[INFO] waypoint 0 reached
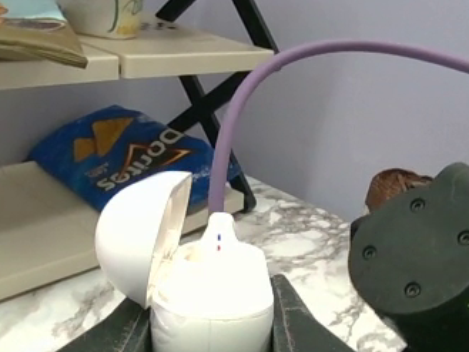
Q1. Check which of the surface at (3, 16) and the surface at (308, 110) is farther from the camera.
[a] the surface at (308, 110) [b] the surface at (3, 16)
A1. a

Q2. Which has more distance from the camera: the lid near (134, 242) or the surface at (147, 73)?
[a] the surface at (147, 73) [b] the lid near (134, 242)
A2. a

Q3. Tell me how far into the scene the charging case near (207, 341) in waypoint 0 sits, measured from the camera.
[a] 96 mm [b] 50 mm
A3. a

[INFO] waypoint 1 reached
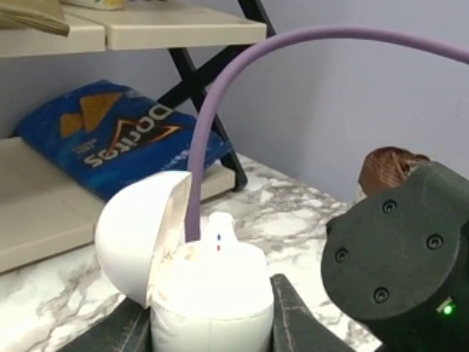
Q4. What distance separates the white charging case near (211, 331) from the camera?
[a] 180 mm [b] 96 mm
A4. b

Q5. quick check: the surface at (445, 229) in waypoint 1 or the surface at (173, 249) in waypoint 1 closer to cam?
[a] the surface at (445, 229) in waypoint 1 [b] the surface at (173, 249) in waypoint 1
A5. b

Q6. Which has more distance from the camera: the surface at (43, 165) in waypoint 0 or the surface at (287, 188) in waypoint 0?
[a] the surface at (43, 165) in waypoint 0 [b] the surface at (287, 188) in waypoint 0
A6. b

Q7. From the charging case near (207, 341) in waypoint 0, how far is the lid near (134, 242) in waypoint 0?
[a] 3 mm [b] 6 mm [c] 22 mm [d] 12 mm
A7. c

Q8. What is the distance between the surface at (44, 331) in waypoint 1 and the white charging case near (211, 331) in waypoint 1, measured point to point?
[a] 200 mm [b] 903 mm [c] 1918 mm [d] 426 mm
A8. d

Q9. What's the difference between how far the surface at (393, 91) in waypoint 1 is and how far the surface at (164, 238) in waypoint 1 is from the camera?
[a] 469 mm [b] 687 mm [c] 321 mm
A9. b

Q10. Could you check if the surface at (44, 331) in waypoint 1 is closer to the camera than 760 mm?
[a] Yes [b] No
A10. a

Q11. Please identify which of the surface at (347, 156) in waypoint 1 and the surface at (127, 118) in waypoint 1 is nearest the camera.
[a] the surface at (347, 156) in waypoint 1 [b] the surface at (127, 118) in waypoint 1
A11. b

